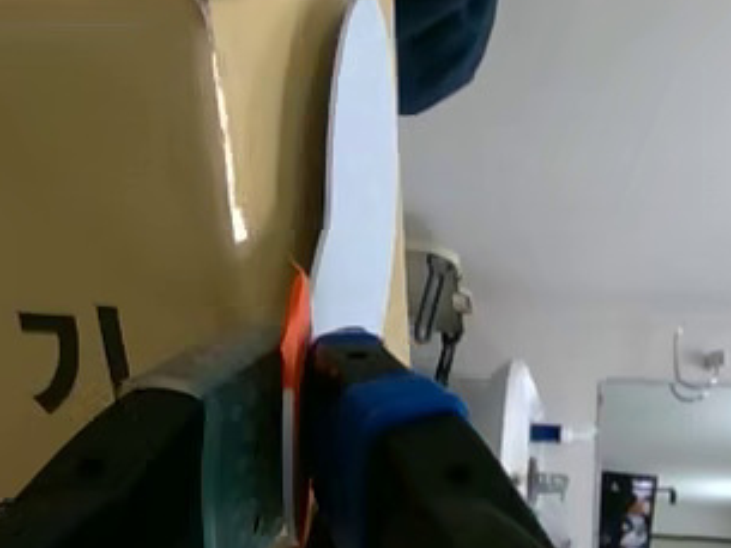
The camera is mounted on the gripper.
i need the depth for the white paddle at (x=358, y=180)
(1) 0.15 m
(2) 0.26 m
1

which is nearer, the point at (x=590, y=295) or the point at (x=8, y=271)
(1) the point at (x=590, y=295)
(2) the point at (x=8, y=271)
2

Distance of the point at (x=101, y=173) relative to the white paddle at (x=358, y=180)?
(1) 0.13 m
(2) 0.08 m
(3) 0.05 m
3

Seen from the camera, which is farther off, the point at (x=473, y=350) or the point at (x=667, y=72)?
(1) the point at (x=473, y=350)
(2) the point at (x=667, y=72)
1

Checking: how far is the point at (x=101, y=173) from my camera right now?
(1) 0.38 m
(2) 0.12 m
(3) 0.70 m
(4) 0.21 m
2

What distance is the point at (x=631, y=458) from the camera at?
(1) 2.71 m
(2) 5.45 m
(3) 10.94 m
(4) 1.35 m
1

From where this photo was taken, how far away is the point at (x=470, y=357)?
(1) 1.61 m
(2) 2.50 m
2

